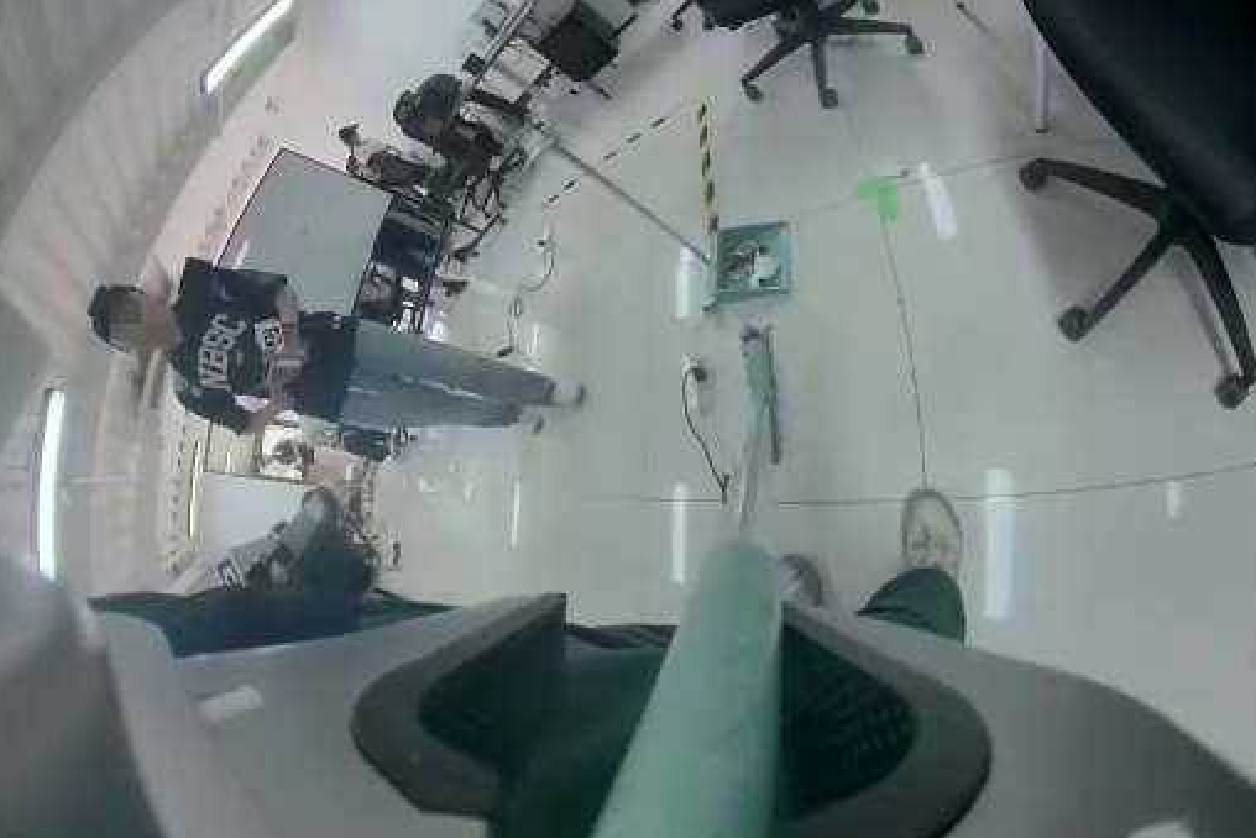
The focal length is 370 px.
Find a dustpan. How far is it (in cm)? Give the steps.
Location: (752, 258)
Edges: (713, 265), (790, 261)
Apparent size = √((790 - 713)² + (265 - 261)²) = 77 px
Actual size ≈ 23.2 cm
Distance from the camera = focal length × actual size / apparent size = 370 × 23.2 / 77 = 111.5 cm
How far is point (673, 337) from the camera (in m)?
1.26
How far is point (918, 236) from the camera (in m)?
0.78
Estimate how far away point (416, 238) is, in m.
3.38
